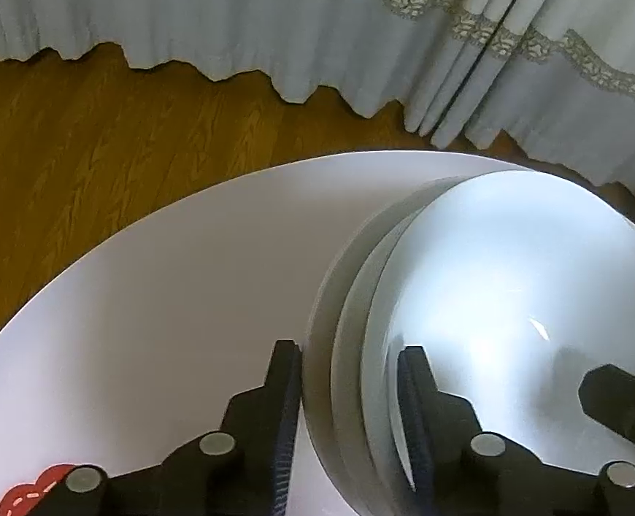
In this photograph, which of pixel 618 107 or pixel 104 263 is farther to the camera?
pixel 618 107

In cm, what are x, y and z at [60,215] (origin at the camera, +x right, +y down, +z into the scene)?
(-58.2, -9.0, 90.0)

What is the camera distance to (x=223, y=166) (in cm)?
102.8

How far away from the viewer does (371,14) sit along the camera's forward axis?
802 millimetres

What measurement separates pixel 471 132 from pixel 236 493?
1.02 m

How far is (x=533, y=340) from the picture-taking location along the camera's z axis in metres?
0.16

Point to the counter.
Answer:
[123, 315]

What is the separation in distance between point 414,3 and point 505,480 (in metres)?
0.88

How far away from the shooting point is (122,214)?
0.93 metres

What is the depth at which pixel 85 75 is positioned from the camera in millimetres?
1066

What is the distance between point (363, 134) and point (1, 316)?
0.97 m

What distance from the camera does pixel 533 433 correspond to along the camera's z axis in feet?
0.49

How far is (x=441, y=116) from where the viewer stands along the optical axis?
0.99 meters

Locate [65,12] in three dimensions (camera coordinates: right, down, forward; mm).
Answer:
(-611, -575, 837)

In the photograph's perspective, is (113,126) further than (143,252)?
Yes

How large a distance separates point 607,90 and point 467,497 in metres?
1.06

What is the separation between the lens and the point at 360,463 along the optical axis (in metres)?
0.10

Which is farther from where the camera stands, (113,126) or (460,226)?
(113,126)
